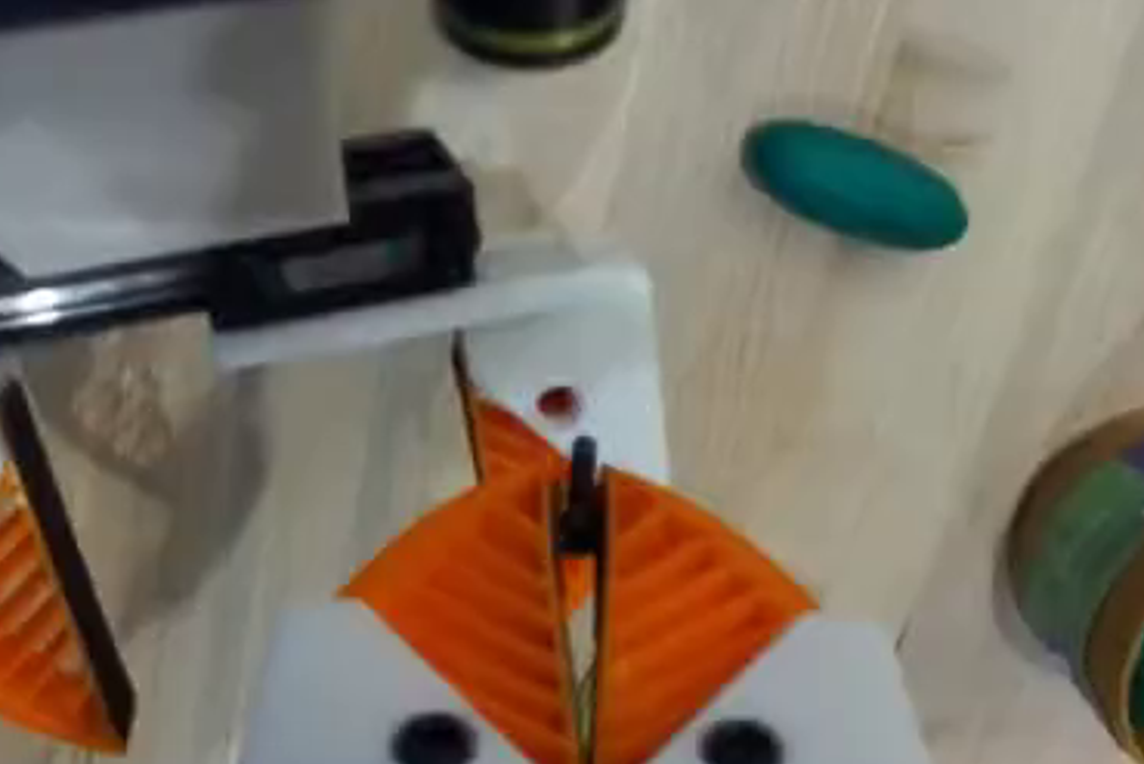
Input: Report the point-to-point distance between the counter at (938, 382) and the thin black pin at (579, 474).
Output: about 31.5 centimeters
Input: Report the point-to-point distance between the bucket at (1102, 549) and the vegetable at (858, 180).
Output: about 17.3 centimeters
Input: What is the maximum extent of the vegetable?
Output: about 8.9 centimeters
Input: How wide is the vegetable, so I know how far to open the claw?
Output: about 3.4 centimeters
